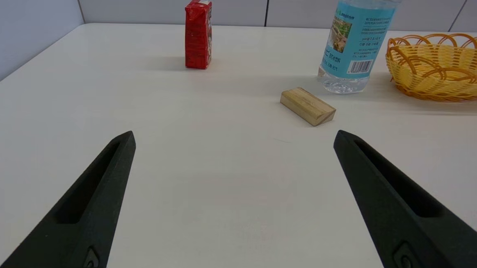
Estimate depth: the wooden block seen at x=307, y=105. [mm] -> 306 mm or so.
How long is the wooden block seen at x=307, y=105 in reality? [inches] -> Approximately 2.6 in.
